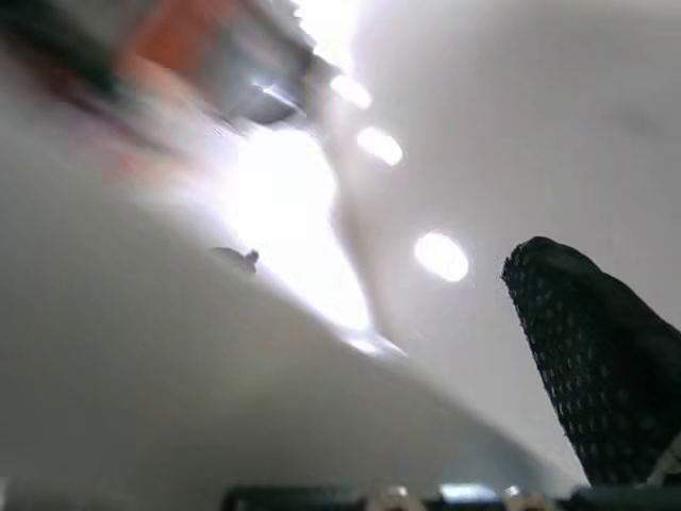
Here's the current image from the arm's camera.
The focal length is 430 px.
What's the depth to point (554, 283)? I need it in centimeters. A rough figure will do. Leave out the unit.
8
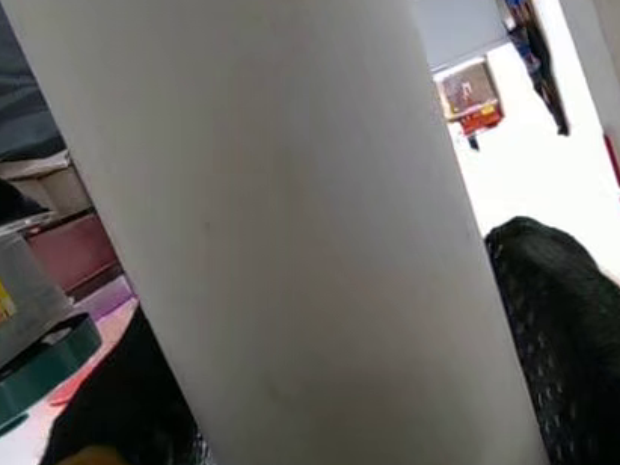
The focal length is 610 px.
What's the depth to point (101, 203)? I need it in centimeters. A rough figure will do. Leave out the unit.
6
